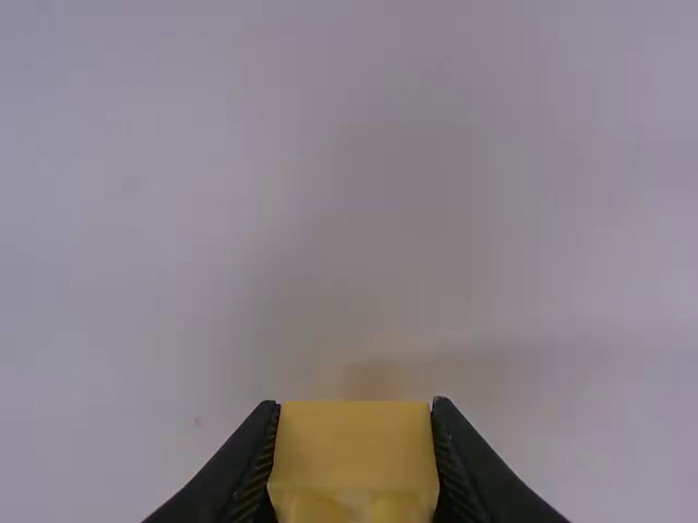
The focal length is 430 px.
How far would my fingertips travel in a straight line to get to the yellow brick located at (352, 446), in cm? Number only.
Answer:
1.3
